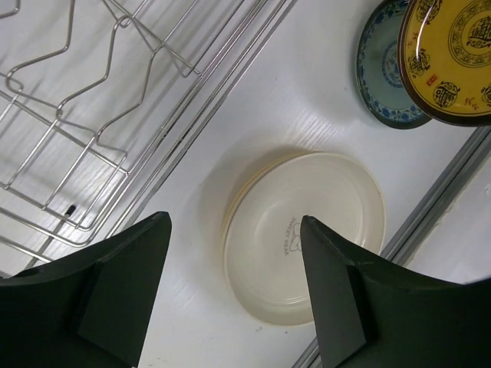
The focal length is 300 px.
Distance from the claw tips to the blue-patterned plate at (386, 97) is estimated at 0.297 meters.
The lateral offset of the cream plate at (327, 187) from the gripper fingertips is 0.098 meters right.
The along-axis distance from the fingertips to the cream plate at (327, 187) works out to 0.136 meters.
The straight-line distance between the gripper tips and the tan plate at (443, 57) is 0.256 meters.
